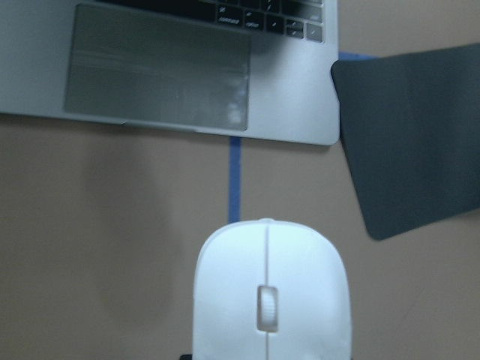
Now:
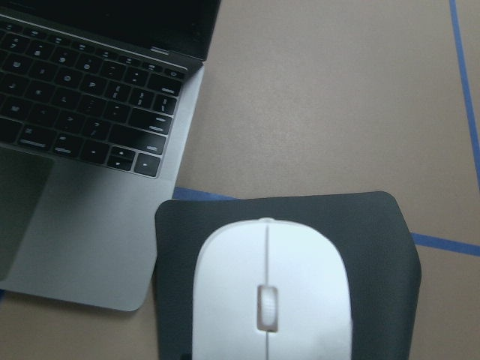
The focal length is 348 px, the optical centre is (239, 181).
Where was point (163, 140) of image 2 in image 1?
[320, 10]
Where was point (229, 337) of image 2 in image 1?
moved
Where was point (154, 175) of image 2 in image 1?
[321, 40]
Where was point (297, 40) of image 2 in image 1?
out of view
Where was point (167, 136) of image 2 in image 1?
[323, 6]
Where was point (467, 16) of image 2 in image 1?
out of view
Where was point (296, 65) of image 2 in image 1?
out of view
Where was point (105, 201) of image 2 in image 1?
[293, 65]
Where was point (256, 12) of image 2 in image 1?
out of view
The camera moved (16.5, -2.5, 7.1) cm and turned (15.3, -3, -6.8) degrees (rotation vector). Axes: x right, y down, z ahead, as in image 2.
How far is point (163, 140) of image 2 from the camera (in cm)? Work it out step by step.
In image 1: (320, 10)
Lens distortion: small
With the camera's turn undone = (320, 10) rotated by (-15.3, 3, 6.8) degrees = (345, 123)
Disparity in x = 345 - 163 = 182 px
Pixels from centre = 345 - 239 = 106 px
Depth = (focal length * move right - pixels from centre * move ahead) / disparity = (348 * 16.5 - 106 * 7.1) / 182 = (5742 - 752.6) / 182 = 4989.4 / 182 = 27.4 cm
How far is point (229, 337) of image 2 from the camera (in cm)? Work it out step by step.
In image 1: it moved, so can't triangulate
Depth ≈ 11.4 cm
